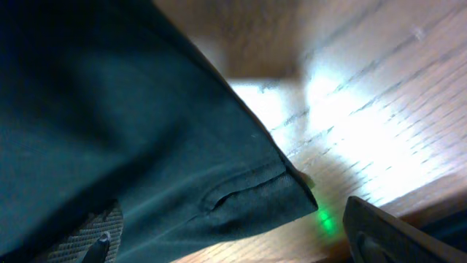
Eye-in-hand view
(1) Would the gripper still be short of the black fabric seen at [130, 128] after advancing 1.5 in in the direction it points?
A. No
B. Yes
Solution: A
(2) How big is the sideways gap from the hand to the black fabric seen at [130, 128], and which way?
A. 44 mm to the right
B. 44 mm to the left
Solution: B
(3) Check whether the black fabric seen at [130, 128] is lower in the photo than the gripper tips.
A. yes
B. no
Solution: B
